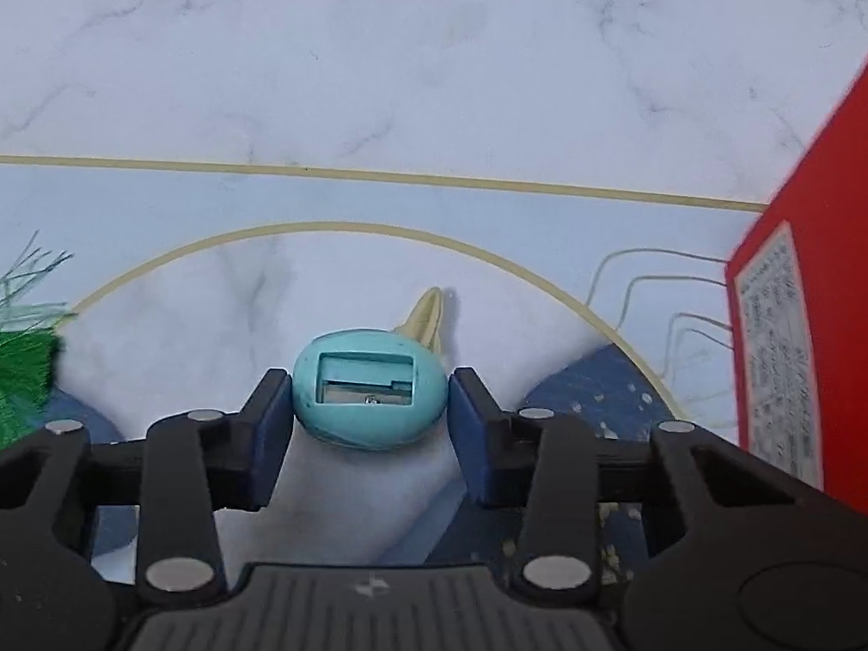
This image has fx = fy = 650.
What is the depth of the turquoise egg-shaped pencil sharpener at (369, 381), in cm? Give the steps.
True span ~ 2.8 cm
Opposite edges: (369, 329), (369, 449)
Span in pixels = 449 - 329 = 120 px
Depth = focal length * true span / span in pixels = 650 * 2.8 / 120 = 15.2 cm
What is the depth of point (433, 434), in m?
0.177
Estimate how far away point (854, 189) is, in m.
0.115
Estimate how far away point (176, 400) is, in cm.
18.7
